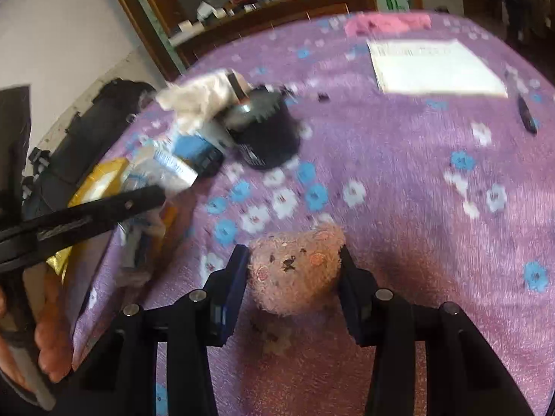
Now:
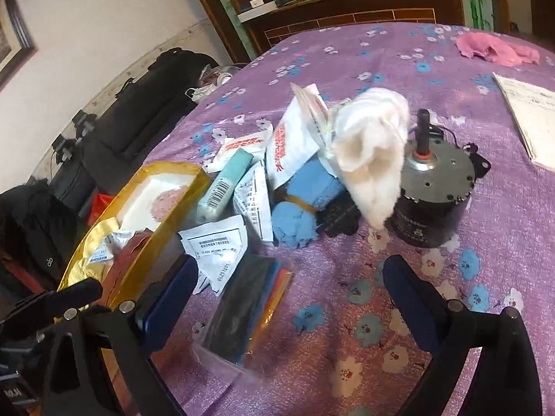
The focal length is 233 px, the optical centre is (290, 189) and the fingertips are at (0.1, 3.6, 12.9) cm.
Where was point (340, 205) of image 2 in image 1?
[206, 155]
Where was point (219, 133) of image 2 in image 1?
[144, 138]
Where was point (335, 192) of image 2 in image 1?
[204, 148]
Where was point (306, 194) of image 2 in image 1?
[183, 153]
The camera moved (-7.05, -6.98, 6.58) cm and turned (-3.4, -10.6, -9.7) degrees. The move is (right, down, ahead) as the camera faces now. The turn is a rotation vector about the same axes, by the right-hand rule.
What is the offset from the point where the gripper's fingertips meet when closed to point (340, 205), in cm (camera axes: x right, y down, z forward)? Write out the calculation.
In image 1: (206, 155)
Lens distortion: too large to triangulate
Estimated depth: about 16.5 cm
Right of the camera = (x - centre x) * depth / focal length = (340 - 290) * 16.5 / 233 = 3.5 cm
Down from the camera = (y - centre y) * depth / focal length = (205 - 189) * 16.5 / 233 = 1.1 cm
From the fingertips = (right, down, depth) - fingertips = (3.5, 1.1, 16.5) - (0.1, 3.6, 12.9) = (3.4, -2.5, 3.6) cm
Between the fingers? no
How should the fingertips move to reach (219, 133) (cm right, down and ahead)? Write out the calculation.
In image 1: (144, 138)
Lens distortion: too large to triangulate
Estimated depth: about 31.6 cm
Right of the camera: about -10.3 cm
Down from the camera: about -8.0 cm
From the fingertips = (right, down, depth) - fingertips = (-10.3, -8.0, 31.6) - (0.1, 3.6, 12.9) = (-10.4, -11.6, 18.7) cm
Between the fingers? no
